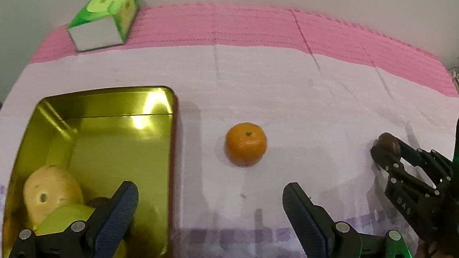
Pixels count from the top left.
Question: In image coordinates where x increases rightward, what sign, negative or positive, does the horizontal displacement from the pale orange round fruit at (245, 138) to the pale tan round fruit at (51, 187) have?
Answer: negative

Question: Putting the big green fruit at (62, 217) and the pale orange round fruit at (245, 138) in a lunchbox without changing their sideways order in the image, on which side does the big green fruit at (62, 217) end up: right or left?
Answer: left

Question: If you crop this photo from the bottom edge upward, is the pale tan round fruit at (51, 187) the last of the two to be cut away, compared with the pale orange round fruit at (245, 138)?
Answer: no

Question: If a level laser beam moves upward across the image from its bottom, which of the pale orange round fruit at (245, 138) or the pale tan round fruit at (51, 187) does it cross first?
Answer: the pale tan round fruit

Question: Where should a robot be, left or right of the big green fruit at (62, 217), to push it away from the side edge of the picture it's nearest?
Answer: left

